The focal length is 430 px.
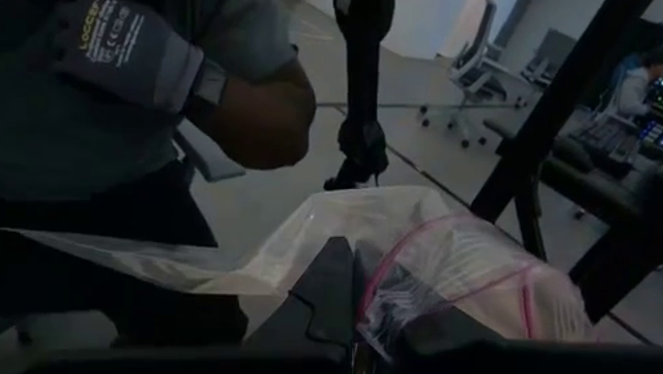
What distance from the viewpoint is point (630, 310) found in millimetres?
2579

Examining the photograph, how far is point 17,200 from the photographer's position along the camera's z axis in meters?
0.607

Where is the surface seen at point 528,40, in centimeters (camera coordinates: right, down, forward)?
(253.0, -188.6, 564.0)

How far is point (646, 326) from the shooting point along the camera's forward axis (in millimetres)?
2503

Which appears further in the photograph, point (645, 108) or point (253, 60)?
point (645, 108)

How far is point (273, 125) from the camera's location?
527 millimetres

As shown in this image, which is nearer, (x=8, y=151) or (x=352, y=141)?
(x=8, y=151)

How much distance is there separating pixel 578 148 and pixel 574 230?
2.474m

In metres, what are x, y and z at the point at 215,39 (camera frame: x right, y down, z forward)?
(-0.148, -0.188, 0.538)

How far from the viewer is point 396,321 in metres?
0.066

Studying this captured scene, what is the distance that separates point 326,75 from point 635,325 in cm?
287.3

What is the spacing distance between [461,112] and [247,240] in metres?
3.302

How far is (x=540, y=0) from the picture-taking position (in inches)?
215.73

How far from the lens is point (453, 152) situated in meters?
3.617

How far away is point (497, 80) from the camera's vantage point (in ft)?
13.970

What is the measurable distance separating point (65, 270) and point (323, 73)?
3.479 m

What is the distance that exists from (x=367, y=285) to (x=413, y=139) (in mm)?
3564

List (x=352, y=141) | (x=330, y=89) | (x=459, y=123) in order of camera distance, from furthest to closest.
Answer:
(x=459, y=123)
(x=330, y=89)
(x=352, y=141)

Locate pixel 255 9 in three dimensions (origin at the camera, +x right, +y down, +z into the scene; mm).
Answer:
(-97, -225, 540)

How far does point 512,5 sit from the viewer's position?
17.862 ft

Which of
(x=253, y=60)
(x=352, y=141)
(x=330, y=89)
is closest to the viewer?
(x=253, y=60)

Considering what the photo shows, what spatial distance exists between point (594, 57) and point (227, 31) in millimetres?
443

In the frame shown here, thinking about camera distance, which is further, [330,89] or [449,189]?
[330,89]
